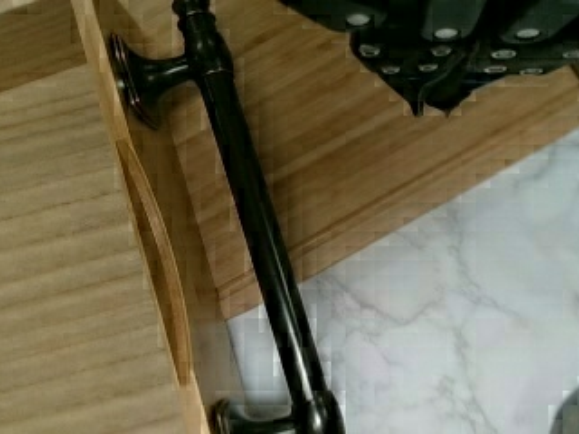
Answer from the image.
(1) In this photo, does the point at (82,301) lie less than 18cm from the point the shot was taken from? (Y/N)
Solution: N.
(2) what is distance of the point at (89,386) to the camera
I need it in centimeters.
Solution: 39.6
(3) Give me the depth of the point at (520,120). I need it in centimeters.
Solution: 38.6
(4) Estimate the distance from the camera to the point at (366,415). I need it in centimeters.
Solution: 38.2
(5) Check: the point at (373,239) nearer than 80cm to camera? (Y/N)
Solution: Y.
